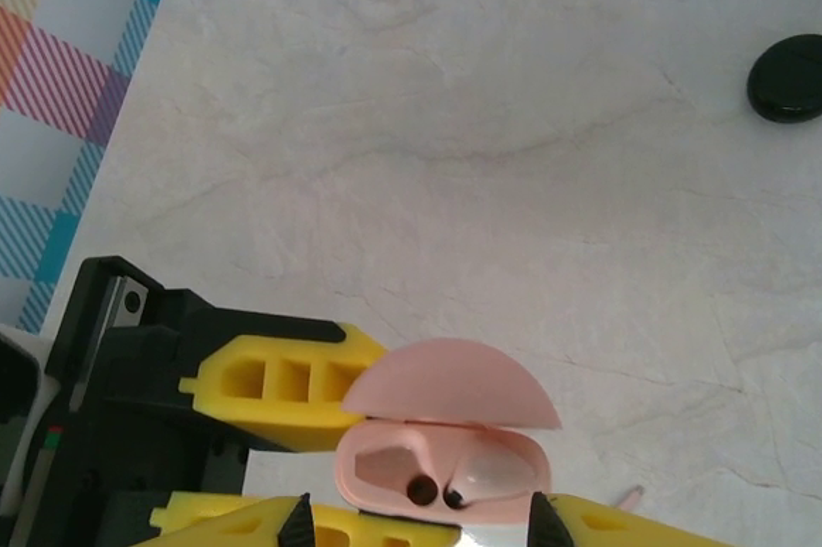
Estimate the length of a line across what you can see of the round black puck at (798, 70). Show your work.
Physical size ≈ 4.8 cm
Endpoints: (798, 36), (798, 122)
Size in pixels = 122 - 36 = 86 px
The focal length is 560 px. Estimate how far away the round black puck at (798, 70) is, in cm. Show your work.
Depth = focal length · physical size / size in pixels = 560 · 4.8 / 86 = 31.3 cm
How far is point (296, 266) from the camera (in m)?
0.467
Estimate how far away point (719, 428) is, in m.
0.325
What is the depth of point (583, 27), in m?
0.384
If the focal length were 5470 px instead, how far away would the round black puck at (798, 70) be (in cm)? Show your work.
Depth = focal length · physical size / size in pixels = 5470 · 4.8 / 86 = 305.3 cm
